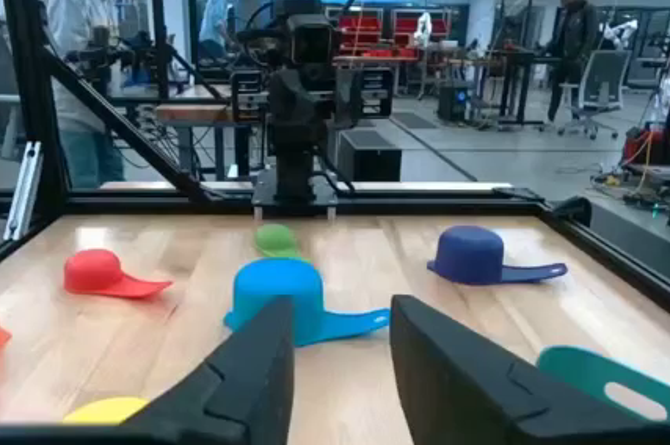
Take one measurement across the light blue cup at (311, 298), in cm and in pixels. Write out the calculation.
True size ≈ 6.4 cm
Endpoints: (301, 345), (317, 271)
Size in the image = √((317 − 301)² + (345 − 271)²) = 76 px
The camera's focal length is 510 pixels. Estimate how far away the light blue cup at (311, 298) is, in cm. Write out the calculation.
Distance from the camera = focal length × true size / size in the image = 510 × 6.4 / 76 = 42.9 cm
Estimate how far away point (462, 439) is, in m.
0.072
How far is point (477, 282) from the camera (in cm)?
54.4
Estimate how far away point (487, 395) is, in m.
0.064
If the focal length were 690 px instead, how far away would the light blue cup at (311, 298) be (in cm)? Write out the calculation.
Distance from the camera = focal length × true size / size in the image = 690 × 6.4 / 76 = 58.1 cm
